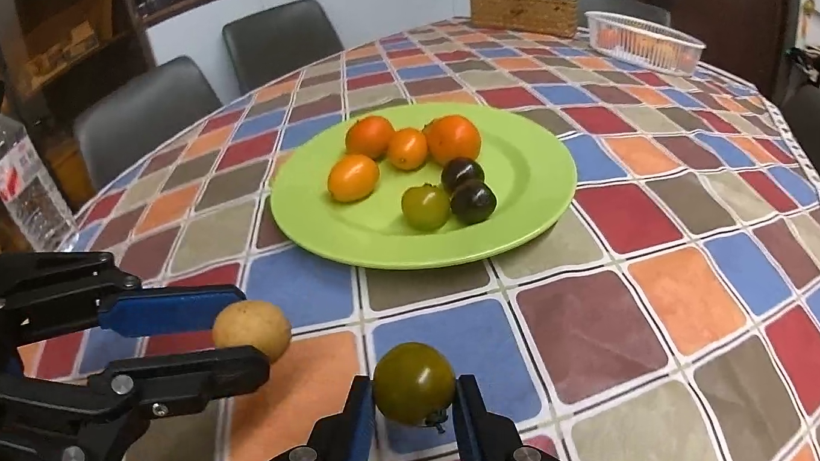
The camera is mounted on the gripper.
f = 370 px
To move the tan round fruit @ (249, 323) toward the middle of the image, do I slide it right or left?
right
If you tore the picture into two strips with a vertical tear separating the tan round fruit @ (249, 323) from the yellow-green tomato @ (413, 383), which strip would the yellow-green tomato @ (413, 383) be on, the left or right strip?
right
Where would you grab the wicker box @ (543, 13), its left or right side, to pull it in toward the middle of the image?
left
